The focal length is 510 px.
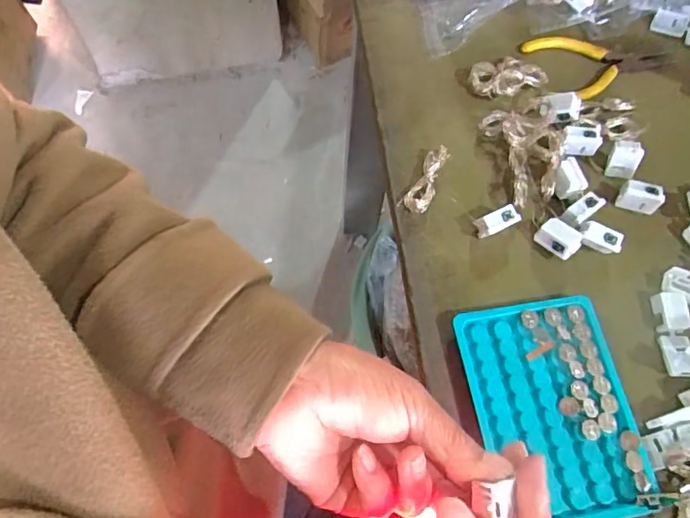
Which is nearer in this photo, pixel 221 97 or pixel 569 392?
pixel 569 392

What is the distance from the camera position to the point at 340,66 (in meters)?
1.243

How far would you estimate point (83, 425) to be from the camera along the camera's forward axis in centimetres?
18.0

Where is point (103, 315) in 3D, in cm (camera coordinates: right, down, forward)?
(-11.4, 2.6, 23.9)

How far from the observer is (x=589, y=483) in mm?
297

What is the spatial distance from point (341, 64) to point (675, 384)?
43.00 inches

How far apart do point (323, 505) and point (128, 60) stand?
118.1 cm

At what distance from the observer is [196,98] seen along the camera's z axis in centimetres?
120.6

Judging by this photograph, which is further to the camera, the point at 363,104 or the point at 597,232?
the point at 363,104

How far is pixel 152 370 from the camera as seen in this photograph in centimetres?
24.0

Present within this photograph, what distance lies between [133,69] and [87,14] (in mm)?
172

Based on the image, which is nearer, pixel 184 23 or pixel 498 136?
pixel 498 136

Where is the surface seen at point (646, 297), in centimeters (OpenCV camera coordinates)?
(20.5, 2.6, 34.7)

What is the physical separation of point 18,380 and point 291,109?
1.079m

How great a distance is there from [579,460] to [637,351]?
85 mm

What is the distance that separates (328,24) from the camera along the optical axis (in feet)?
3.779

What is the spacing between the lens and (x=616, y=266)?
1.156ft

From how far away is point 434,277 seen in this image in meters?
0.346

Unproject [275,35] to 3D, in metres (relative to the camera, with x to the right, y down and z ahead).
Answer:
(-0.160, -0.511, 1.163)

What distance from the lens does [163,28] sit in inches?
42.40

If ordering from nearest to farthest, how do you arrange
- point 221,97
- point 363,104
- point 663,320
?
point 663,320 < point 363,104 < point 221,97

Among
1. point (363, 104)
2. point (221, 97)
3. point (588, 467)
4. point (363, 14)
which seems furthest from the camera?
point (221, 97)

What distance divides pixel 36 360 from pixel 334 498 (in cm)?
15.3
